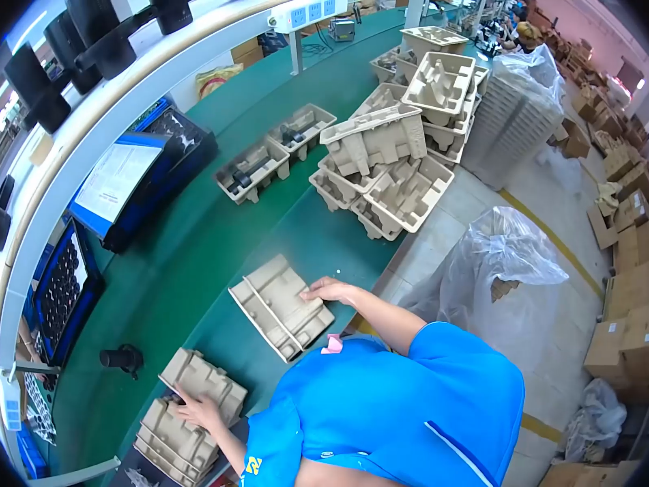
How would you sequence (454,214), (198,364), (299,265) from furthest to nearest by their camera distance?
(454,214) → (299,265) → (198,364)

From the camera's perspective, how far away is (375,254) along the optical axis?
71.6 cm

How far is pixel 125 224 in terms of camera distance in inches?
26.02

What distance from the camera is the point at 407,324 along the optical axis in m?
0.410

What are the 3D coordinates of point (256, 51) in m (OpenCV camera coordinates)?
(-0.643, -1.815, 1.761)

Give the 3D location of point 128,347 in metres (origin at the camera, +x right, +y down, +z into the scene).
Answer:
(-0.659, 0.342, 0.582)

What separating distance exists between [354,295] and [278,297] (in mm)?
182

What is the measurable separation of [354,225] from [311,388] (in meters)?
0.553

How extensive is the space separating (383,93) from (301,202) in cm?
47.7

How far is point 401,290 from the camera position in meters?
1.384

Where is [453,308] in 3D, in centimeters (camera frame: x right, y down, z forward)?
(45.4, 22.7, 77.5)

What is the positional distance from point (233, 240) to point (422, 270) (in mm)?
1128

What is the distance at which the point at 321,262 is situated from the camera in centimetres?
74.6

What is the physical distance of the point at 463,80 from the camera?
0.432 meters

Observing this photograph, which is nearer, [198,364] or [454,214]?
[198,364]

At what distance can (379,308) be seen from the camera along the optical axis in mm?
462

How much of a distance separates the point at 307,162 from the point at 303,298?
0.493 m

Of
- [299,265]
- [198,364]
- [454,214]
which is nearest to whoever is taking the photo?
[198,364]

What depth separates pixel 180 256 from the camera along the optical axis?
29.85 inches

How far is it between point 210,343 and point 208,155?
68.4 cm

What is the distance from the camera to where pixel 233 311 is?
68.5cm
